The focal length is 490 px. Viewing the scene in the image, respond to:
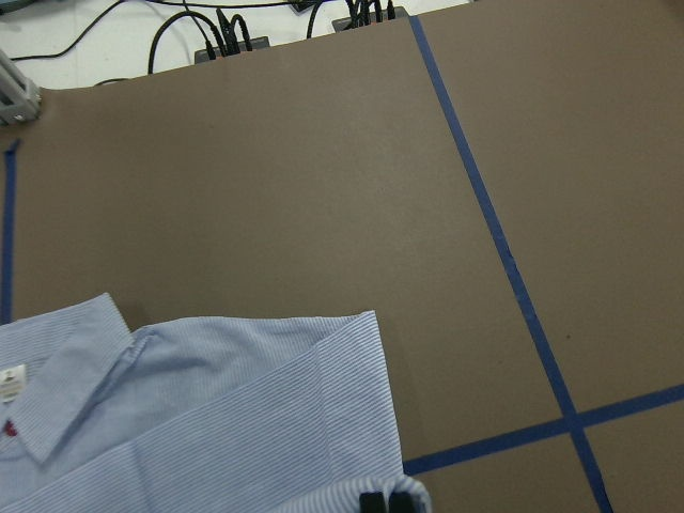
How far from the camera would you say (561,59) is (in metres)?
0.468

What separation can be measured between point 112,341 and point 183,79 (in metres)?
0.259

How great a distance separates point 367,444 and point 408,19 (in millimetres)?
402

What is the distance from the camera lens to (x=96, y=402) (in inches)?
14.02

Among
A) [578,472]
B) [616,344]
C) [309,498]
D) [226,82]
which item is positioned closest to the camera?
[309,498]

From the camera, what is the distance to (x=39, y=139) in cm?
45.9

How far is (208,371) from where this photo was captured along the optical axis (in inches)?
14.45

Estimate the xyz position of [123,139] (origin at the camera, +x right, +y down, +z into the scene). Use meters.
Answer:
(-0.203, -0.106, 0.455)

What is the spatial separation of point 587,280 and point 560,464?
0.451ft

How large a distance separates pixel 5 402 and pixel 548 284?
416 millimetres

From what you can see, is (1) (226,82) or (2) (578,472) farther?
(1) (226,82)

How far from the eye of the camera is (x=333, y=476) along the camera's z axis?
0.334 meters

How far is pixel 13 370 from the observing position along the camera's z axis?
372 millimetres

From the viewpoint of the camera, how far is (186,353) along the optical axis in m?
0.373

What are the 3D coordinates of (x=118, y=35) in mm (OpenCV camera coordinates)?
(-320, -311, 700)

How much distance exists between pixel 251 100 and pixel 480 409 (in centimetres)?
33.4

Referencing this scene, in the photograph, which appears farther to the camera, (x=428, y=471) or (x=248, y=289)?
(x=248, y=289)

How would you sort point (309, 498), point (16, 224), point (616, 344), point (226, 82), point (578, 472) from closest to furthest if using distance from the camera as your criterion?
point (309, 498) < point (578, 472) < point (616, 344) < point (16, 224) < point (226, 82)

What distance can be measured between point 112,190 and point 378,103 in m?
0.251

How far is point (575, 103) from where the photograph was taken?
0.447 m

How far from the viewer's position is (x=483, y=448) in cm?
33.8

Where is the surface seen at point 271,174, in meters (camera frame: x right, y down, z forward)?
(-0.062, -0.070, 0.432)
